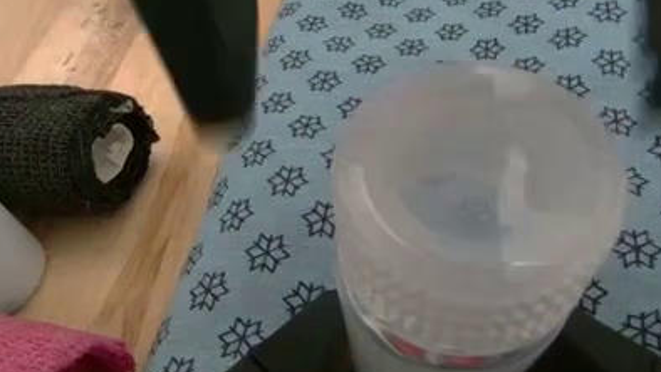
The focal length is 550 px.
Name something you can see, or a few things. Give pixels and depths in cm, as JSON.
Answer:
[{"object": "small white round bottle", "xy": [475, 240], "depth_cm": 6.2}]

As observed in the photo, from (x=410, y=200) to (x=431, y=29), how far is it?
10.8cm

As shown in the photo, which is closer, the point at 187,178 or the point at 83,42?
the point at 187,178

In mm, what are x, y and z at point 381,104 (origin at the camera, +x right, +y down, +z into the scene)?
(7, -11, 73)

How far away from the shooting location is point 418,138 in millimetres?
70

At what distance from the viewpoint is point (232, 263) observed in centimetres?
11.8

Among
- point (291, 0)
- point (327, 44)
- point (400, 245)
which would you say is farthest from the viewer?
point (291, 0)

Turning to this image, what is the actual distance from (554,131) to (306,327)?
1.85 inches

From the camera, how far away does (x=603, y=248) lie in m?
0.060

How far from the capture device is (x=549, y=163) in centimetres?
6.5

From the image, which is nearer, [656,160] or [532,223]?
[532,223]

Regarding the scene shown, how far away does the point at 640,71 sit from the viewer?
0.421 feet

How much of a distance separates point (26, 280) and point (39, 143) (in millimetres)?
39

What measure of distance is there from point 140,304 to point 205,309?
0.152 ft

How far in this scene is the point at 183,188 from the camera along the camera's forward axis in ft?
0.581

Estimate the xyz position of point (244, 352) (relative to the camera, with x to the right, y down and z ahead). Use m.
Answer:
(-0.016, 0.032, 0.105)

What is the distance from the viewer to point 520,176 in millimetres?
65

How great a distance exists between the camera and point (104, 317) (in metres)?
0.150
